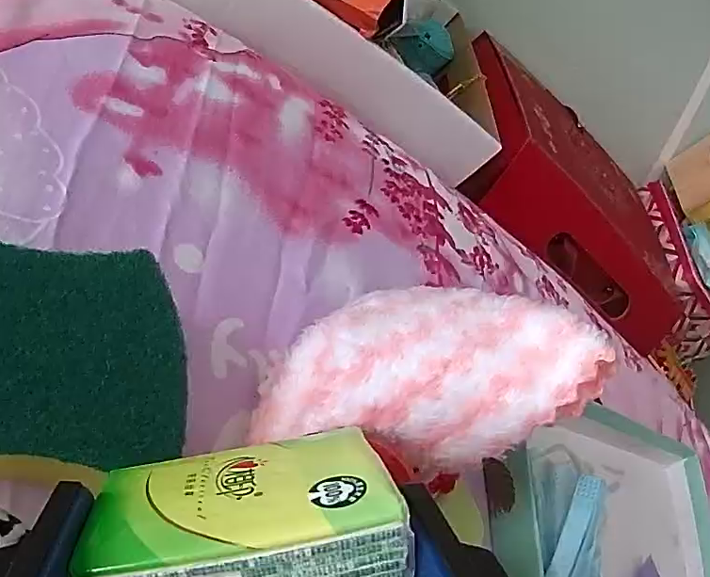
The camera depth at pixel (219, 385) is twenty centimetres.
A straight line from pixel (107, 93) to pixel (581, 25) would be sixty-two centimetres long.
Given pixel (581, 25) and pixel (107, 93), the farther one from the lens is pixel (581, 25).
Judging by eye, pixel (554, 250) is fifty-five centimetres from the camera.
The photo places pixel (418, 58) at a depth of fifty-seven centimetres.
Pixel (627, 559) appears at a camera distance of thirty-three centimetres.
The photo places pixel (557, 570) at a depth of twenty-three centimetres.
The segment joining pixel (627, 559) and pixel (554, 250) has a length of thirty centimetres.
